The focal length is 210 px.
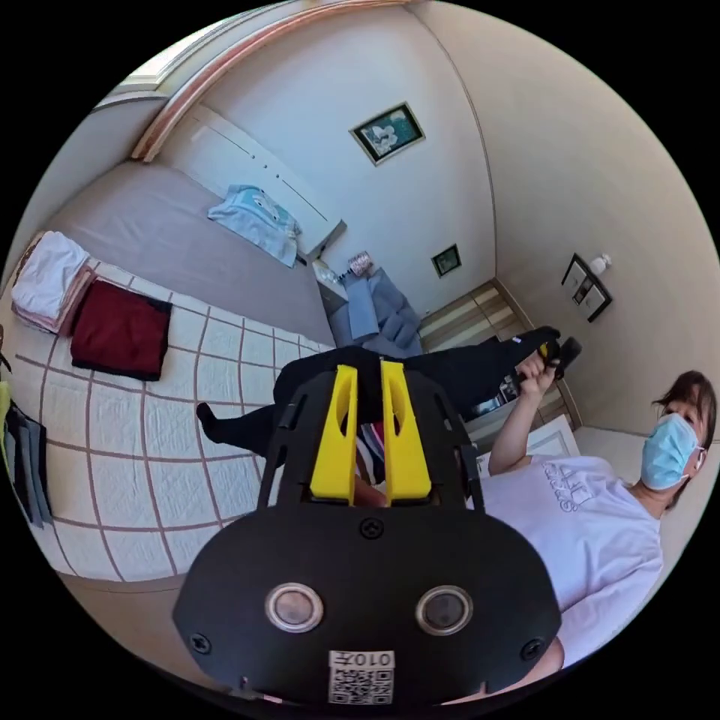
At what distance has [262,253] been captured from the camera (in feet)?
4.75

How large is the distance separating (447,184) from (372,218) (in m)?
1.09

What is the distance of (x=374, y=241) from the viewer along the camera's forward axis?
2.44 meters

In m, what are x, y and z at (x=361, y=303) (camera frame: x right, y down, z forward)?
(-0.003, -0.793, 2.598)

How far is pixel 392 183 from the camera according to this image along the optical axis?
1.78m

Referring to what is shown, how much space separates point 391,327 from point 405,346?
737 mm

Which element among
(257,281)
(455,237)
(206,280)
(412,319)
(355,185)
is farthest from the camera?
(412,319)

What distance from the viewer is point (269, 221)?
1.40 metres

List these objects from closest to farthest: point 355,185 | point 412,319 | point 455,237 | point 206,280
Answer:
point 206,280 < point 355,185 < point 455,237 < point 412,319

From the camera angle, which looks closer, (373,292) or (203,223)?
(203,223)

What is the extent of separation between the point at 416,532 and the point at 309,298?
6.104 feet

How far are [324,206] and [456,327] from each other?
138.46 inches

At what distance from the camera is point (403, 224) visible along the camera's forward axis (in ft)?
7.64

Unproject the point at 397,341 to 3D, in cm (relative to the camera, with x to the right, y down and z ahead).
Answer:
(66.0, -45.3, 384.3)

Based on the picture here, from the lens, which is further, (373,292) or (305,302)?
(373,292)

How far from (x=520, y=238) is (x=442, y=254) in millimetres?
1301

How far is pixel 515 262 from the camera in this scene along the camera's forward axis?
279.2cm

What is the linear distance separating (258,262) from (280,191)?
883 millimetres

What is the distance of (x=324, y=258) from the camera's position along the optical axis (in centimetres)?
242.5

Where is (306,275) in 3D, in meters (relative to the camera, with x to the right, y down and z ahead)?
(-0.537, -0.871, 1.883)

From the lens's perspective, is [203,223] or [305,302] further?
[305,302]

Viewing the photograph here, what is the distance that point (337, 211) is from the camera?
192.4 cm

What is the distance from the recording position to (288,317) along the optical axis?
1.35m
